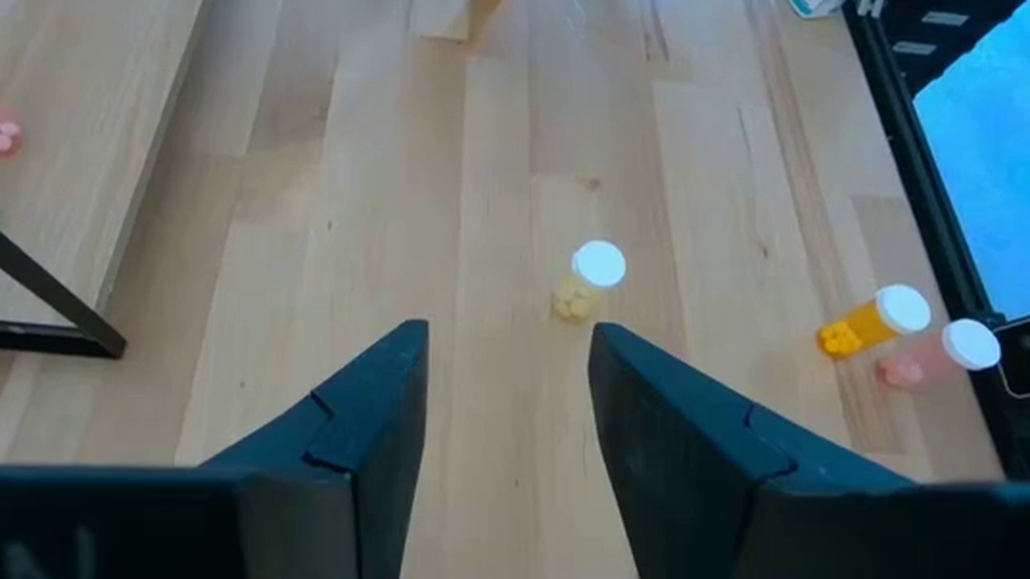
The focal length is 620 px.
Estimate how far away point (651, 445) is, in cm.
7.9
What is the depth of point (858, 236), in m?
0.433
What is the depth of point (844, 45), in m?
0.521
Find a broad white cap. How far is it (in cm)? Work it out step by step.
Location: (904, 311)
Edge pixels: (897, 283), (909, 332)
Size in the image = √((909 − 897)² + (332 − 283)²) = 50 px
Actual size ≈ 2.8 cm
Depth = focal length × actual size / size in the image = 620 × 2.8 / 50 = 34.7 cm
